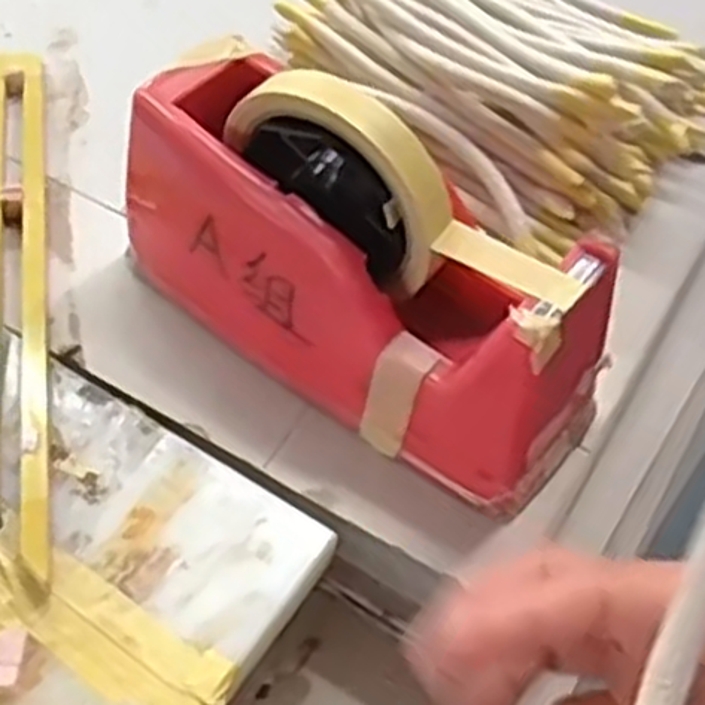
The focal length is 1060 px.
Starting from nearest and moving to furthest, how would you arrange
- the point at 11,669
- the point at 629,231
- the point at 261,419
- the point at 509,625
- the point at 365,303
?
the point at 509,625, the point at 11,669, the point at 365,303, the point at 261,419, the point at 629,231

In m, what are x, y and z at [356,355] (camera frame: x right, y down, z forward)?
(0.001, 0.001, 0.404)

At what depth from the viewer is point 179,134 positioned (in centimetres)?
40.1

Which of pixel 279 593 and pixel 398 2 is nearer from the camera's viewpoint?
pixel 279 593

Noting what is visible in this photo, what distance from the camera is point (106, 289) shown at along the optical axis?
46.4 cm

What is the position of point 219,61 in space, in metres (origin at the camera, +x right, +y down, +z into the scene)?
(-0.053, -0.117, 0.418)

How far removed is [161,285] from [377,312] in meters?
0.116

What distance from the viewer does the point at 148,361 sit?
0.440 m

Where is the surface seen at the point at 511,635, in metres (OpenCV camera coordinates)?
(0.041, 0.074, 0.287)

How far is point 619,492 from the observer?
54.7cm

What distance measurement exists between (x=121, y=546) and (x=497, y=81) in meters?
0.265

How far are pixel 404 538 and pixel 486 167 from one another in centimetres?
18.6

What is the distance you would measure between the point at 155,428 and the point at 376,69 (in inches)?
8.60

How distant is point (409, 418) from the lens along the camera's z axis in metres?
0.402

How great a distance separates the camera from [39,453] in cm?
39.6

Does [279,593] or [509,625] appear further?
[279,593]

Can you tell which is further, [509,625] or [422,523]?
[422,523]

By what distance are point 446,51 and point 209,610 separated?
284 mm

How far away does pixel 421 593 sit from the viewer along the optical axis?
40.8 cm

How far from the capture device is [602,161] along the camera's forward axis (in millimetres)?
497

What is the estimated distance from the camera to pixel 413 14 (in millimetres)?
522

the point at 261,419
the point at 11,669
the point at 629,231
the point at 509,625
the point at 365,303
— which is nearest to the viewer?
the point at 509,625

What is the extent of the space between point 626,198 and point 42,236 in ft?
0.897
